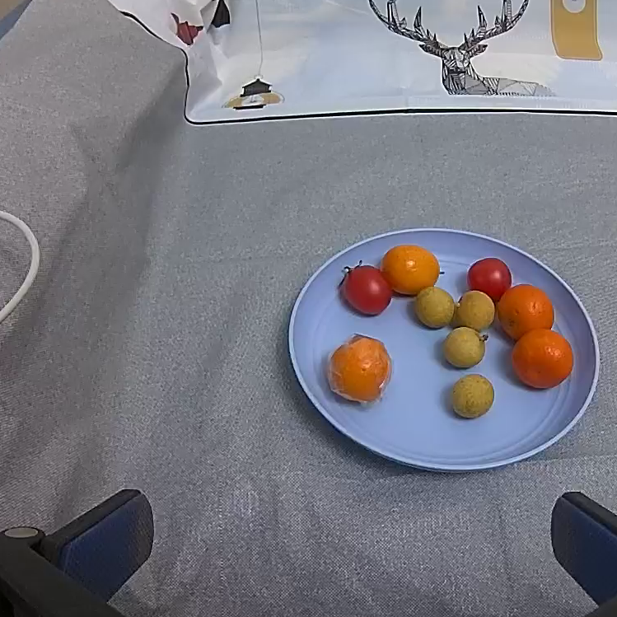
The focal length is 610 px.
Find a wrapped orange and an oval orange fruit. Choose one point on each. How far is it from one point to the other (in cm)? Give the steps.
Wrapped orange: pixel (360, 369), depth ≈ 34.1 cm
Oval orange fruit: pixel (412, 268), depth ≈ 40.0 cm
Gap in the image plane ≈ 7.3 cm
Depth gap = 40.0 − 34.1 = 5.9 cm
Distance = √(gap in the image plane² + depth gap²) = √(7.3² + 5.9²) = 9.4 cm
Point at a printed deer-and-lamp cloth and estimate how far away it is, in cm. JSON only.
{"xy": [539, 30], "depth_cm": 62.8}
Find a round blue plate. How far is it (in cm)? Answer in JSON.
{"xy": [432, 450], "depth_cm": 34.1}
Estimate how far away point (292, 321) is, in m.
0.37
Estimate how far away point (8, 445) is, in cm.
25.2
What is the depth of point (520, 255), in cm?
41.3
